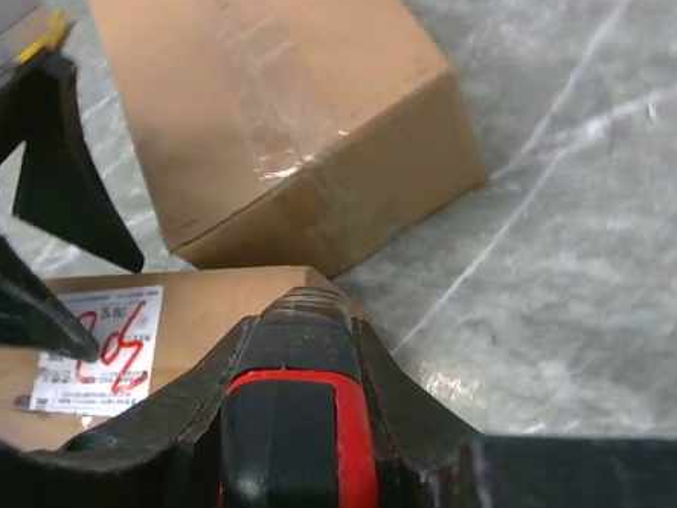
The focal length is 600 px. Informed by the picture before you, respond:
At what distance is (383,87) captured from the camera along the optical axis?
0.912 ft

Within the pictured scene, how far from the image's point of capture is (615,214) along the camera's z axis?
0.32 metres

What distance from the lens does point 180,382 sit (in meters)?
0.10

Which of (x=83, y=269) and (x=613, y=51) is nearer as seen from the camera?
(x=613, y=51)

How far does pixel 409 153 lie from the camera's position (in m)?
0.30

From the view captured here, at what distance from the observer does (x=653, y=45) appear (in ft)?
1.15

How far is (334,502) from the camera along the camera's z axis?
72 millimetres

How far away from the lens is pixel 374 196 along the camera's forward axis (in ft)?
1.04

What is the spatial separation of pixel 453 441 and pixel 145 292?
0.823ft

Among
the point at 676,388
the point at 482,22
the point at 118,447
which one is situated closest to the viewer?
the point at 118,447

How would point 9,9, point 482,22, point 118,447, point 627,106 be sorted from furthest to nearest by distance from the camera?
point 482,22 > point 627,106 > point 9,9 > point 118,447

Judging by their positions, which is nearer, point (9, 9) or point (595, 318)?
point (9, 9)

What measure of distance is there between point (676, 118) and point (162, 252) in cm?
33.7

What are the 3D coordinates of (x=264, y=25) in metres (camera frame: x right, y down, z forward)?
(-0.041, -0.125, 0.327)

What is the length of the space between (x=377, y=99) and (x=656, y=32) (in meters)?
0.19

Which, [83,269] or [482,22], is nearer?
[482,22]

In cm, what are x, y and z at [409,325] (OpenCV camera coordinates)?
(4.0, 4.1, 34.2)

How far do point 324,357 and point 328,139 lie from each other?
189mm

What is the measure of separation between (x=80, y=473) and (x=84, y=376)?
0.921 feet

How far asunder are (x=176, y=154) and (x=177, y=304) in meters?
0.08

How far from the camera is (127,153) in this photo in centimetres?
49.0

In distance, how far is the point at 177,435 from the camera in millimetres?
79

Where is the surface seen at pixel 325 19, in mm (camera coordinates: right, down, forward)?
(-7, -121, 310)
